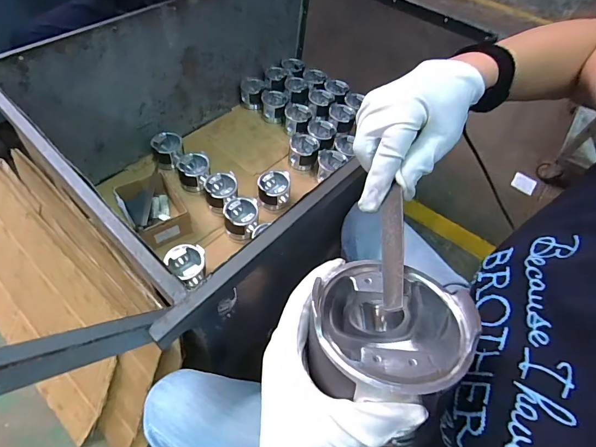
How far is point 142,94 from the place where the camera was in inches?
39.02

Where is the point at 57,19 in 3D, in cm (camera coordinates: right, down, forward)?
(-74.4, -63.1, 99.9)

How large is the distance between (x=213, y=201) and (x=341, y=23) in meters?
1.05

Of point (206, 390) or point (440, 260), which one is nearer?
point (206, 390)

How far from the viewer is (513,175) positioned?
161.5cm

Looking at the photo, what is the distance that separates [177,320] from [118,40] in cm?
77.3

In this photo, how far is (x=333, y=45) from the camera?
1.66 m

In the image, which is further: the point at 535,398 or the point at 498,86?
the point at 498,86

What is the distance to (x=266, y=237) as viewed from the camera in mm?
516

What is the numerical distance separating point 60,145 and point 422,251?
0.90m

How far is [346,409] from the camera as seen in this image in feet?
0.70

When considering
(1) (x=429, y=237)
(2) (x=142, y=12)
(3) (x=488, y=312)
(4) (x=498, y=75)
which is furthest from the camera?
(1) (x=429, y=237)

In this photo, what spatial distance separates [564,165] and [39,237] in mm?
1826

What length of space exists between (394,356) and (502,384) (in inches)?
3.05

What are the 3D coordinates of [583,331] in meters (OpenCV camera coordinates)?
(0.164, 0.061, 0.224)

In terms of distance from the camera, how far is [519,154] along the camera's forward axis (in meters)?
1.61

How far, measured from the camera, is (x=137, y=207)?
105.2cm

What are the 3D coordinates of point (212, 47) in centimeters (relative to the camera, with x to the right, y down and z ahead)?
(-28.0, -57.4, 109.2)

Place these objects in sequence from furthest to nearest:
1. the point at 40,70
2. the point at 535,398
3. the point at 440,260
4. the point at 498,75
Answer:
the point at 40,70 → the point at 440,260 → the point at 498,75 → the point at 535,398

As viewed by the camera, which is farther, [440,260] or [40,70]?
[40,70]

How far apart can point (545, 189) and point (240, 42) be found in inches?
54.91

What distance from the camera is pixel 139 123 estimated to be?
3.448 feet

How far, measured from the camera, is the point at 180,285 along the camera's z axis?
0.46 m
